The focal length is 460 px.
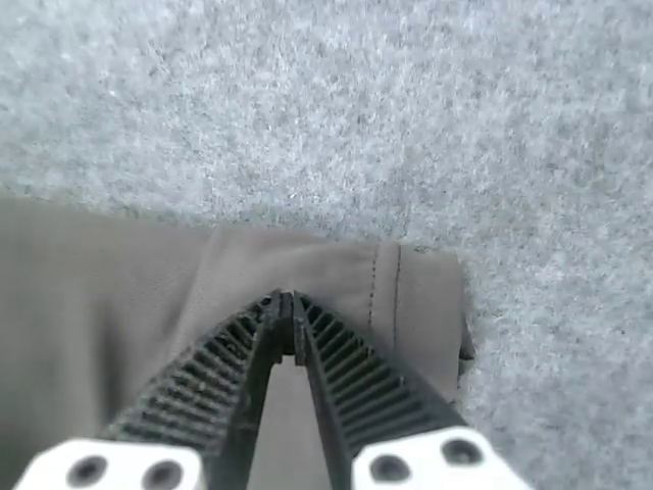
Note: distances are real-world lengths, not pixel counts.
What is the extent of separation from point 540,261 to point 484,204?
28 mm

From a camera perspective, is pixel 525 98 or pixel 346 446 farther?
pixel 525 98

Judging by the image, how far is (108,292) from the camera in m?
0.16

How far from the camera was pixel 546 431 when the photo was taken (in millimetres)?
170

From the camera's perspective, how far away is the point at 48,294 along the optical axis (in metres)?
0.16

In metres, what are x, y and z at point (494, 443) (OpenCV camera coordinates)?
(0.065, 0.076, 0.173)

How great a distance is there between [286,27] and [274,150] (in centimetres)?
4.0

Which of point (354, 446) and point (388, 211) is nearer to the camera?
point (354, 446)

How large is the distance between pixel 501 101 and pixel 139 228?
0.13 meters

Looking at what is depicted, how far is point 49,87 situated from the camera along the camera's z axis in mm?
163

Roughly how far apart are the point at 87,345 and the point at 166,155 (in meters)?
0.07

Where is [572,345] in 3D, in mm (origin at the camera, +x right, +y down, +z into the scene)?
(89, 38, 165)

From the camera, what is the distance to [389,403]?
9.0 centimetres

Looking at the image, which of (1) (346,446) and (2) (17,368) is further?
(2) (17,368)

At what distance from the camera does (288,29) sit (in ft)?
0.51

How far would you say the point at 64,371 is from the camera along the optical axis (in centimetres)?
16.6

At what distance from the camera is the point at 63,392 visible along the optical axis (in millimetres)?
167

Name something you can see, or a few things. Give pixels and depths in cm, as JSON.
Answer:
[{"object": "shirt", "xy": [101, 285], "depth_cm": 16.3}]
